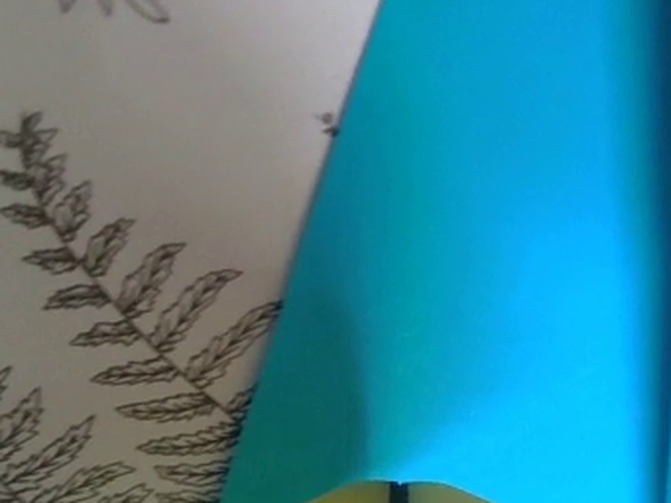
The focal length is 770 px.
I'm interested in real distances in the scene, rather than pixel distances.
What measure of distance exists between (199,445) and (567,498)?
0.064 meters

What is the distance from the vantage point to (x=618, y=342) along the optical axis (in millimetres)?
109

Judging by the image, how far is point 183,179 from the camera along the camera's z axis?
76 millimetres

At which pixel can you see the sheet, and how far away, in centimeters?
[595,160], 9.4 centimeters

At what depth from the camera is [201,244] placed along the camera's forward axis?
0.080 meters

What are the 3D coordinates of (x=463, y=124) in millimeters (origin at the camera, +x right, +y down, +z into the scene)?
(14, -14, 85)

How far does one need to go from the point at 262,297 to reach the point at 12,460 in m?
0.031

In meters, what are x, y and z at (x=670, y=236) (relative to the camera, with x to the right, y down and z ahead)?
(0.047, -0.002, 0.104)

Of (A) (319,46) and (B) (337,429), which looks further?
(B) (337,429)

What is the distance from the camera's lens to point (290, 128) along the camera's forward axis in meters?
0.078

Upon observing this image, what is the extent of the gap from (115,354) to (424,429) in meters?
0.043

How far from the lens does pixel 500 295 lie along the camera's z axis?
3.84 inches

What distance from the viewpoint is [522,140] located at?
89mm

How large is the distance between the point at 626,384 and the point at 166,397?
0.069 metres

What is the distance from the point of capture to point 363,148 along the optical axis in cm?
8.2

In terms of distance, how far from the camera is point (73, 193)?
7.2 cm
